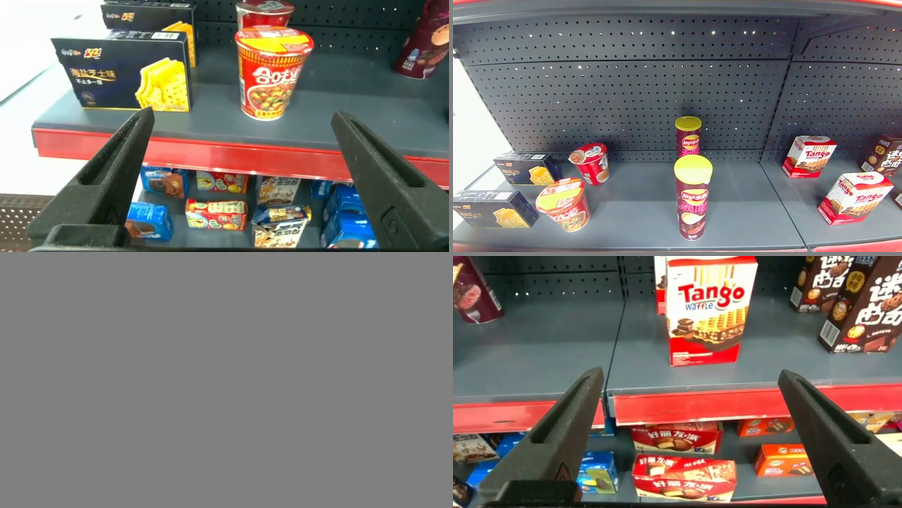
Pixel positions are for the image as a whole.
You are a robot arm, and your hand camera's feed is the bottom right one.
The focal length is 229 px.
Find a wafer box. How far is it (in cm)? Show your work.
Pixel: (709, 307)
Edges: (665, 311), (747, 311)
Size in the image = 747 − 665 = 82 px
True size ≈ 10.0 cm
Distance = focal length × true size / size in the image = 229 × 10.0 / 82 = 27.9 cm
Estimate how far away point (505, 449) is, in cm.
53.6
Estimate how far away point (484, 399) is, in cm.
28.5
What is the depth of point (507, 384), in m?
0.299
